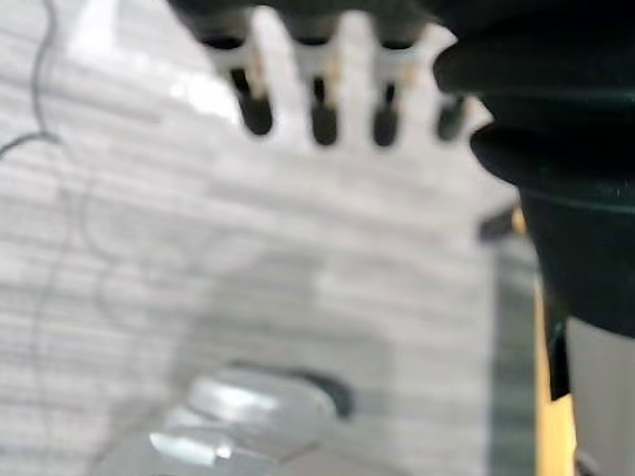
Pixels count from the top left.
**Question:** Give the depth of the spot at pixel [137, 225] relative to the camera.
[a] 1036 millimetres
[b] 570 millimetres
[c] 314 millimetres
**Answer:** b

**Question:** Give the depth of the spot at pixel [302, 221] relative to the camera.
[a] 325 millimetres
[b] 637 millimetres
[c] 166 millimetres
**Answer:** b

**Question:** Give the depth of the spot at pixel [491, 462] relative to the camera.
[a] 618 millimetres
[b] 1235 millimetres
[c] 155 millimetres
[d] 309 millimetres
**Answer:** a

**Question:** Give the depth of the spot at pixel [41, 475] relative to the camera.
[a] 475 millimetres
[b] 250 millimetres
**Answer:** a

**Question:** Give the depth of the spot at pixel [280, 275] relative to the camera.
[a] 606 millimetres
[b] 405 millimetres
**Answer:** a

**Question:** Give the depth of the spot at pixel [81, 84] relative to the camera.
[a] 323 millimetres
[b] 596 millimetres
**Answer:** b

